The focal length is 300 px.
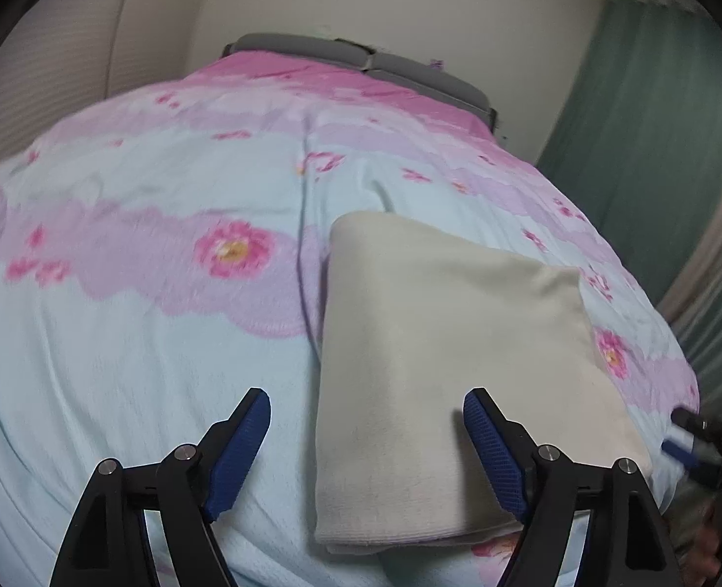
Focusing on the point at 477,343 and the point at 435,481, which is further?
the point at 477,343

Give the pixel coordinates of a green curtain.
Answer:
(654,140)

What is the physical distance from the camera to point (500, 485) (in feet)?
0.23

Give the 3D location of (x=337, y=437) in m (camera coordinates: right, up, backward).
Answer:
(-0.010, -0.059, -0.114)

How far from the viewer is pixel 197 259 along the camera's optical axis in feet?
0.71

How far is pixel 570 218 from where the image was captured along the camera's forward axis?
0.65 meters

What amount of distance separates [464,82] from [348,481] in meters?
2.26

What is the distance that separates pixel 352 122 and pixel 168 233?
1.568ft

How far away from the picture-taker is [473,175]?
567 millimetres

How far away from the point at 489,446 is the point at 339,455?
0.06 meters

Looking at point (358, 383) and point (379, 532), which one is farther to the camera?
point (358, 383)

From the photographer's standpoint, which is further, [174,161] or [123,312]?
[174,161]

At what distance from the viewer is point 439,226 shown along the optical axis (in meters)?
0.35

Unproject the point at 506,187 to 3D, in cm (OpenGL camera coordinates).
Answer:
(31.9, 24.0, -58.4)

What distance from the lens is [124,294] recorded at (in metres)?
0.17

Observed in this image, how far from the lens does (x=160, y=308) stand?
172mm

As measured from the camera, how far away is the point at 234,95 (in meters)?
0.58

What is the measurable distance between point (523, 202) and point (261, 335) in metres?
0.60
